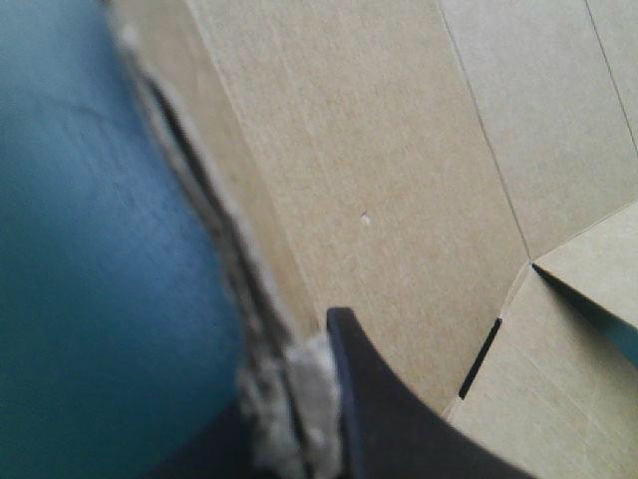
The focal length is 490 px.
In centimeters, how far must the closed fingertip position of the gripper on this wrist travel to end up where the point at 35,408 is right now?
18.8

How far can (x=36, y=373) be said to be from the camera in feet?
0.796

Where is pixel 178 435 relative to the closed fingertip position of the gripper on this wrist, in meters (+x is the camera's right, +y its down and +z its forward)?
(-0.068, 0.076, 0.123)

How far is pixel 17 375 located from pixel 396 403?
0.233 metres

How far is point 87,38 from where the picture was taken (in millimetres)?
290

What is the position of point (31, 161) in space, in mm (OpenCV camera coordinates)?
(-153, -29, 268)

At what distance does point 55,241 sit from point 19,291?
1.16 inches

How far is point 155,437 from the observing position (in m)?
0.241

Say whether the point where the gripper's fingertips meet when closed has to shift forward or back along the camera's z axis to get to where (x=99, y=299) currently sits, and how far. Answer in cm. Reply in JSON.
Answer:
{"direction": "forward", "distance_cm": 13.4}

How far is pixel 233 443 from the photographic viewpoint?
0.217 feet

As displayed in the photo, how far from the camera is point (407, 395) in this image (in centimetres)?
7.9

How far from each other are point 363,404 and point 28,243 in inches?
9.41

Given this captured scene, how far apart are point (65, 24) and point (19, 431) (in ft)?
0.723

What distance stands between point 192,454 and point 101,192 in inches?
9.14

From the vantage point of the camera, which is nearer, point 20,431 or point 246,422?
point 246,422

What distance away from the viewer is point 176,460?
0.205 feet

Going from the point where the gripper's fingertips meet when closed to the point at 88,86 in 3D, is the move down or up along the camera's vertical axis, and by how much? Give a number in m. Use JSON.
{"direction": "up", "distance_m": 0.105}

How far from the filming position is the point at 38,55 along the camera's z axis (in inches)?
11.15

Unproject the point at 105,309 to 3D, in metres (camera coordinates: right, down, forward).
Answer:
(-0.107, 0.048, 0.253)

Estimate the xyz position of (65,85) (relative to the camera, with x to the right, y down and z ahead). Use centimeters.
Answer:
(-14.1, -7.3, 28.1)

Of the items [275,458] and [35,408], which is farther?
[35,408]

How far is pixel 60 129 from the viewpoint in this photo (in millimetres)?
274

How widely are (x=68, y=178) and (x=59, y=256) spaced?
0.141 ft

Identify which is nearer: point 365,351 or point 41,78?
point 365,351

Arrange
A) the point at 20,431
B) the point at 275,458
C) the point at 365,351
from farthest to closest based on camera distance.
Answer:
the point at 20,431
the point at 365,351
the point at 275,458

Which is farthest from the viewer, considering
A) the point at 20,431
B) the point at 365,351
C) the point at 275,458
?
the point at 20,431

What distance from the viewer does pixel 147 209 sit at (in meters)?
0.269
